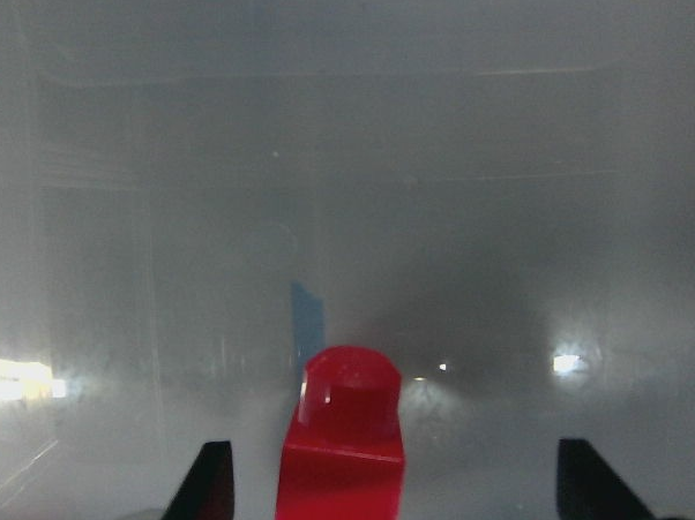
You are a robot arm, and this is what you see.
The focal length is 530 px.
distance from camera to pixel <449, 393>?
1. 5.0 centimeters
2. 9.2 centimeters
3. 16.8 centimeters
3
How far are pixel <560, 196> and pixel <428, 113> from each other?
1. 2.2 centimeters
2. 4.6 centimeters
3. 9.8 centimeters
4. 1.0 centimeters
2
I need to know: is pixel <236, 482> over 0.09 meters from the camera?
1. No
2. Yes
2
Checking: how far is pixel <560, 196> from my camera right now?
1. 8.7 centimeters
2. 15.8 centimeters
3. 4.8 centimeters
2
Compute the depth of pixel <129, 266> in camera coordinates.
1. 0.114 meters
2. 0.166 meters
2
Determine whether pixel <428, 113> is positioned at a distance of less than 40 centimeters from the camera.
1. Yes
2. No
1
